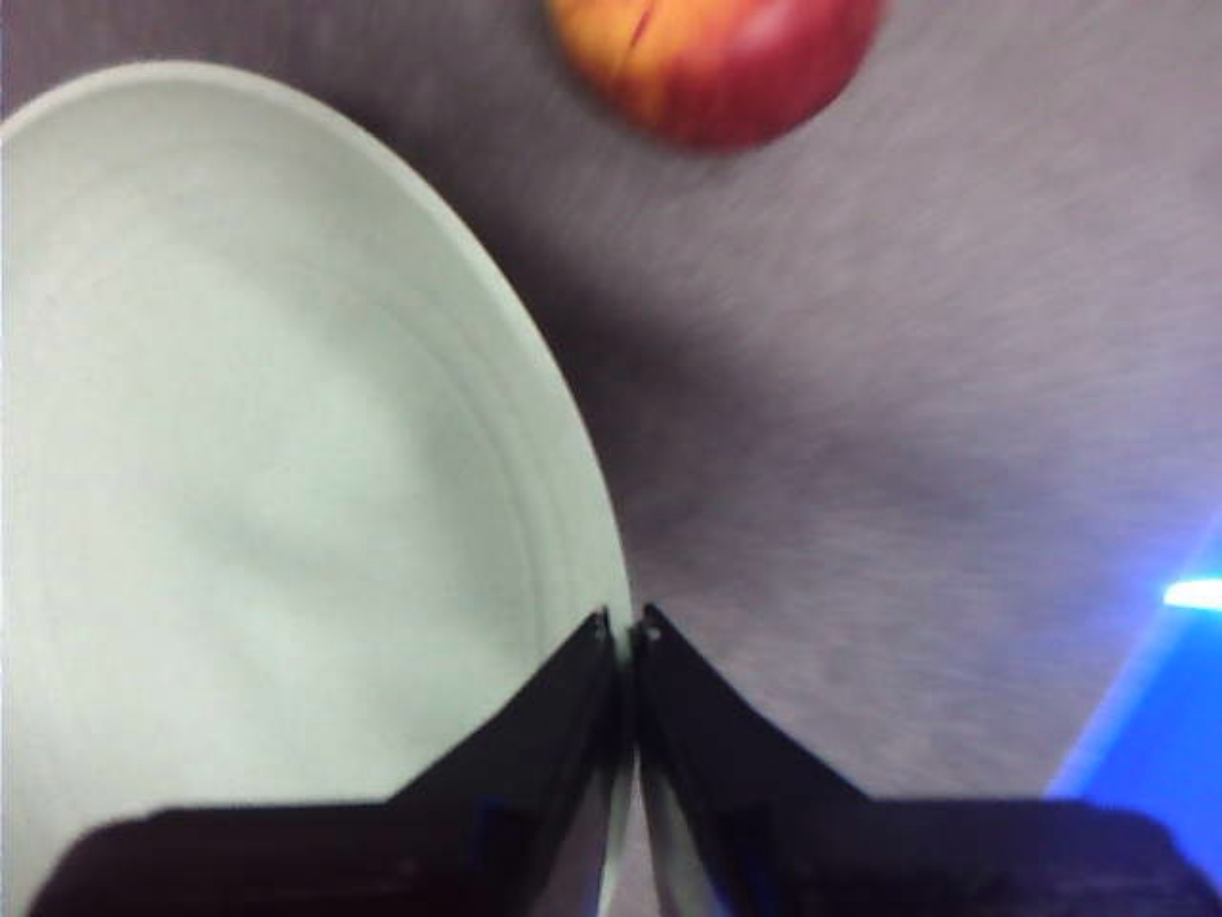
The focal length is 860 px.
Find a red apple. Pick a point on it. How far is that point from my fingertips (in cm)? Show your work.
Where the fingertips would meet: at (625, 635), depth ≈ 13.3 cm
Red apple: at (715, 60), depth ≈ 16.7 cm
Ahead = object depth - fingertip depth = 16.7 - 13.3 = 3.4 cm
Right of the fingertips ≈ 1.7 cm
Down from the fingertips ≈ -10.4 cm
Straight-line distance = sqrt(ahead^2 + right^2 + down^2) = sqrt(3.4^2 + 1.7^2 + (-10.4)^2) = 11.1 cm
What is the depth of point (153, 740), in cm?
20.5
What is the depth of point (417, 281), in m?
0.150
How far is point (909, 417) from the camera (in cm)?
20.2
